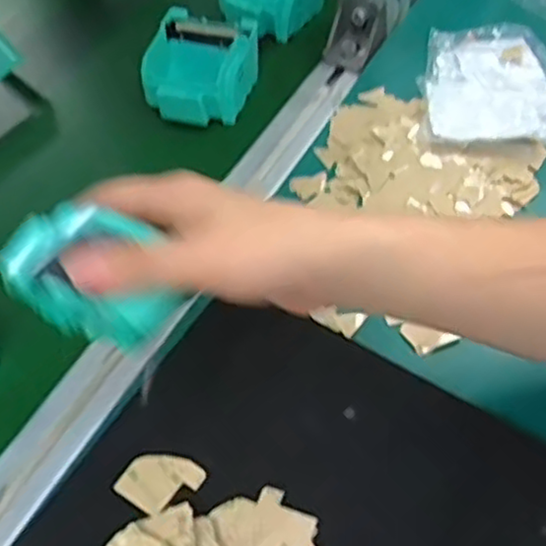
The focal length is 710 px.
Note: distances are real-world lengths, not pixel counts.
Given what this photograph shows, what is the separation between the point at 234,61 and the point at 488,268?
0.289m

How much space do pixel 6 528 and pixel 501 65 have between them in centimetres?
43.9

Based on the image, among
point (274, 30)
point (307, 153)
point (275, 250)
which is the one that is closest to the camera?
point (275, 250)

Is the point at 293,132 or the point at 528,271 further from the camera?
the point at 293,132

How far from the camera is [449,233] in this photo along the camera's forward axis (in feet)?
1.034

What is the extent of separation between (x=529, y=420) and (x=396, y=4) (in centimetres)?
33.3

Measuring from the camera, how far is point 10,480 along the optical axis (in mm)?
411

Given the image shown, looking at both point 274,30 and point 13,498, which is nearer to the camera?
point 13,498

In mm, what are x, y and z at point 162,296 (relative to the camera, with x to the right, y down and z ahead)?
(-44, 9, 292)

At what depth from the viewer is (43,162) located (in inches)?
21.78

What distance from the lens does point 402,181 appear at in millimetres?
473

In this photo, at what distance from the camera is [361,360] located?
0.411 metres

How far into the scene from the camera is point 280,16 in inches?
22.01

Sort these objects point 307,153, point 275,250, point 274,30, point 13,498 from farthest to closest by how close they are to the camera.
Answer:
point 274,30 > point 307,153 > point 13,498 > point 275,250

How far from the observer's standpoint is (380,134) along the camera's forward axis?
0.497m

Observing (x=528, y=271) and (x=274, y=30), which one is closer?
(x=528, y=271)

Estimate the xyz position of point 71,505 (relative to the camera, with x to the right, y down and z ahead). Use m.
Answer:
(-0.103, 0.120, 0.388)

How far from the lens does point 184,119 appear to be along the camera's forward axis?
533mm

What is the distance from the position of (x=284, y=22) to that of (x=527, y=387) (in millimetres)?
351

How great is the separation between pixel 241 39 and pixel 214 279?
0.292 m

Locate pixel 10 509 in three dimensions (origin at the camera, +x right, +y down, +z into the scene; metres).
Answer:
(-0.137, 0.124, 0.401)

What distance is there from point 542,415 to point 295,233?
0.185 metres

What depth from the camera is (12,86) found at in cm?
59.6
